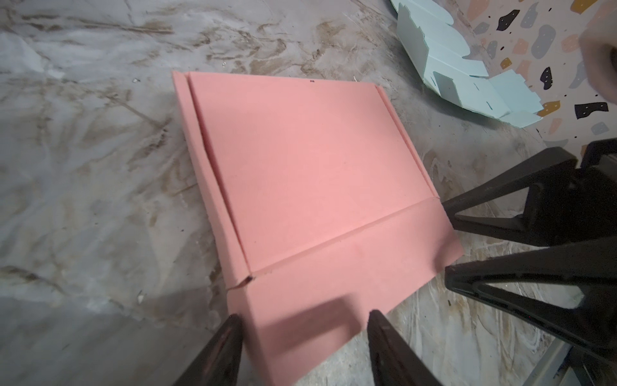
### whether the point at <207, 54> is farther from the viewer than the closed pink box near <310, 174>
Yes.

### Is the gap between the camera and the point at <321, 242> smaller than 0.2 m?
Yes.

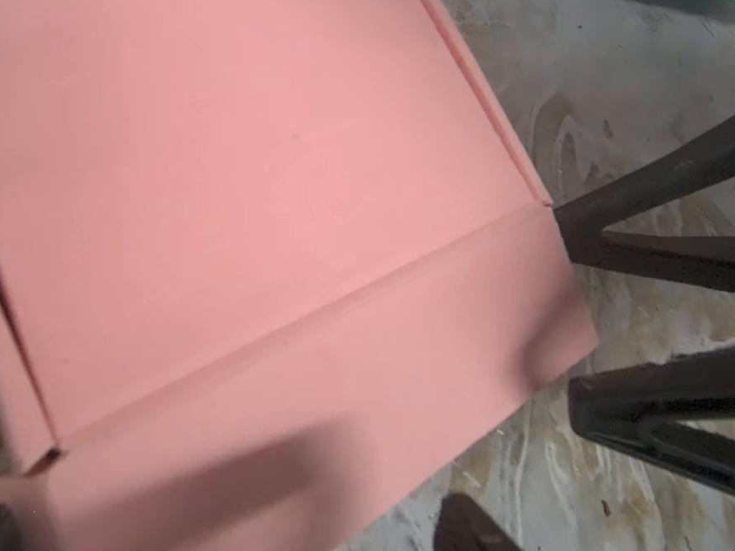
### whether the lid near <197, 159> is farther from the viewer than the point at <498, 132>
No.

### Is the gap between the camera and the point at <313, 316> smaller than 0.22 m?
Yes.

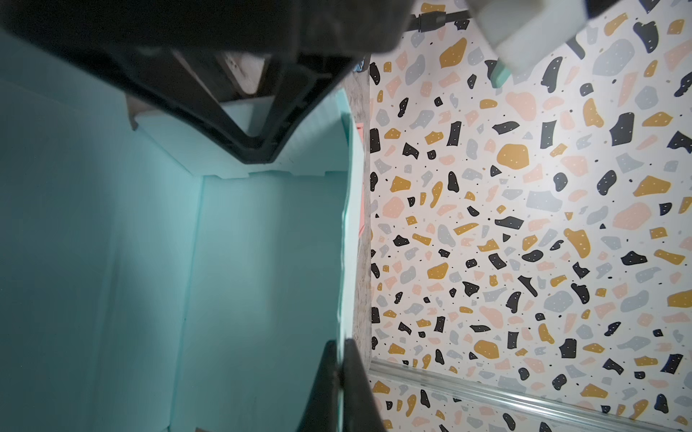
### whether the point at <234, 139> is farther from the viewer than the point at <132, 202>
No.

### Is the gap between the camera and the point at <65, 418> smaller than 0.2 m?
Yes.

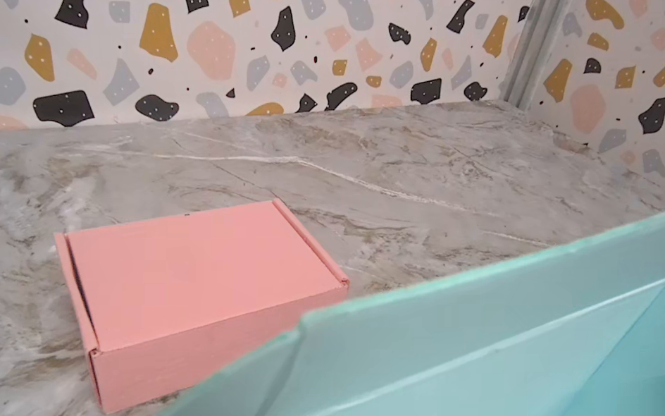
### whether the point at <471, 42> is farther from the viewer than the point at <386, 273>
Yes.

### Is the gap between the camera and the point at <441, 388> smaller than 0.07 m?
No.

